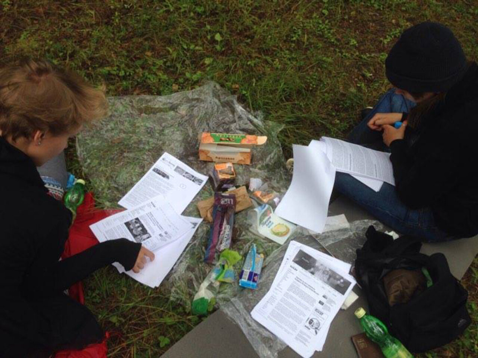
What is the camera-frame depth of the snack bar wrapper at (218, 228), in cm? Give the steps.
Opposite edges: (223, 193), (211, 263)
Real span across the line of sight ≈ 37.2 cm
Apparent span = √((223 − 211)² + (263 − 193)²) = 71 px
Focal length ≈ 360 px
Depth = focal length × real span / apparent span = 360 × 37.2 / 71 = 188.6 cm
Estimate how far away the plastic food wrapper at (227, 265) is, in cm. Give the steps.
Opposite edges: (232, 249), (221, 282)
Real span across the line of sight ≈ 17.3 cm
Apparent span = √((232 − 221)² + (282 − 249)²) = 35 px
Depth = focal length × real span / apparent span = 360 × 17.3 / 35 = 177.9 cm
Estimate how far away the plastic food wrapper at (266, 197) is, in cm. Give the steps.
Opposite edges: (252, 195), (277, 197)
Real span across the line of sight ≈ 13.9 cm
Apparent span = √((277 − 252)² + (197 − 195)²) = 25 px
Depth = focal length × real span / apparent span = 360 × 13.9 / 25 = 200.2 cm
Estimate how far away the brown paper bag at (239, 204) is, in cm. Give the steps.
Opposite edges: (199, 214), (249, 195)
Real span across the line of sight ≈ 29.1 cm
Apparent span = √((249 − 199)² + (214 − 195)²) = 53 px
Depth = focal length × real span / apparent span = 360 × 29.1 / 53 = 197.7 cm
